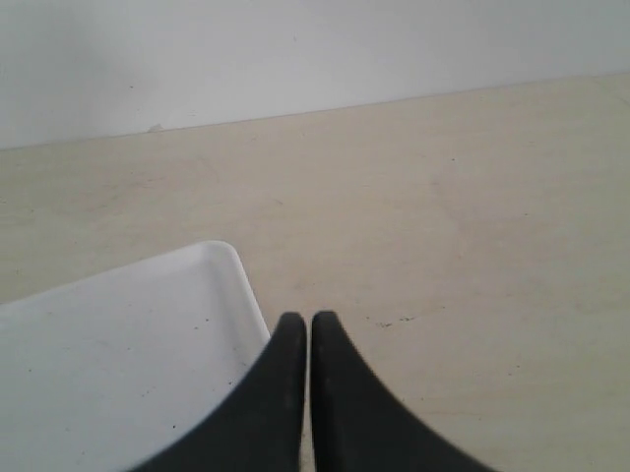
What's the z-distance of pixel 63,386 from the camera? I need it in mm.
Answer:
About 339 mm.
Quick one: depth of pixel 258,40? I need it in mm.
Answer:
About 613 mm.
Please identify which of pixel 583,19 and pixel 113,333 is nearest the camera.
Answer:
Pixel 113,333.
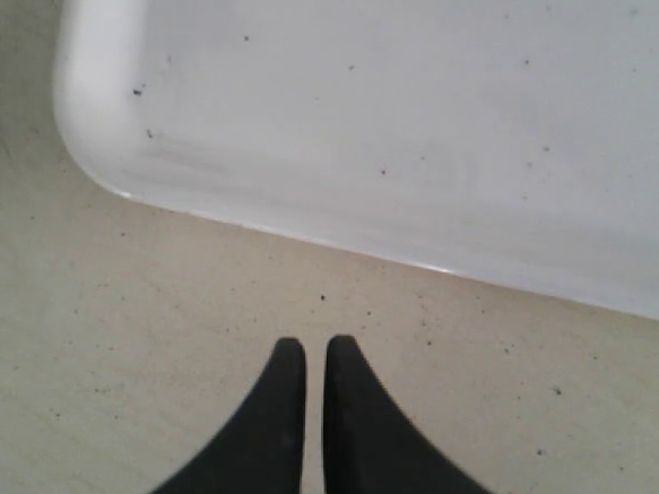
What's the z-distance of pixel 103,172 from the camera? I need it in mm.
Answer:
About 165 mm.
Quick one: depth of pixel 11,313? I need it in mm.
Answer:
About 177 mm.
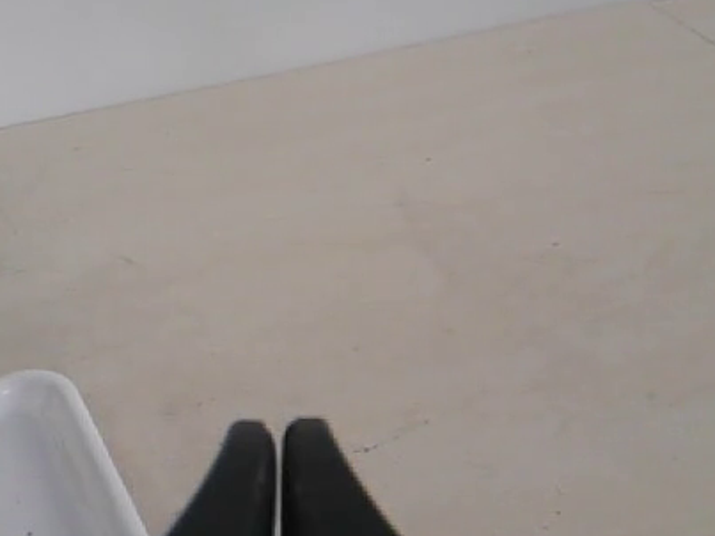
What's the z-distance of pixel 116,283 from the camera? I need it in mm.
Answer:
About 473 mm.
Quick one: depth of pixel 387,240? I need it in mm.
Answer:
About 480 mm.
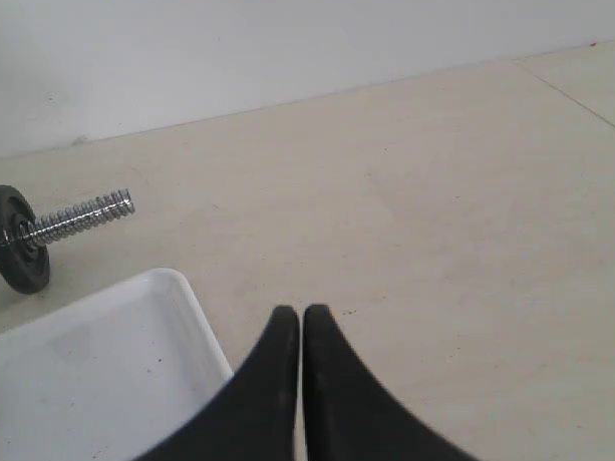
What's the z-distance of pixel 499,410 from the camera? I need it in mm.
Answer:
About 287 mm.
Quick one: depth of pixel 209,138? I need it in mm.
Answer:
About 623 mm.
